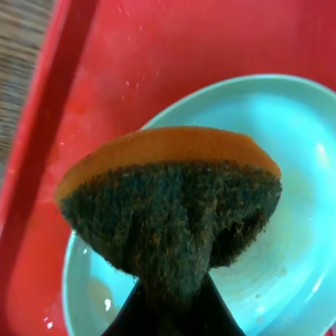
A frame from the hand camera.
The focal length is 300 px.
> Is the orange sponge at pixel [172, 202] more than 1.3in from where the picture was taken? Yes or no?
Yes
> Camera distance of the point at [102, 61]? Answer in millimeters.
123mm
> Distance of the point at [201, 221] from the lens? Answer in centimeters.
6.6cm
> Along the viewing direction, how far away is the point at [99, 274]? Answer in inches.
5.9in
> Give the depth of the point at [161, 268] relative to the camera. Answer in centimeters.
6.8cm
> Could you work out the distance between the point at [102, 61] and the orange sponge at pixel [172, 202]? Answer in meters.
0.082m
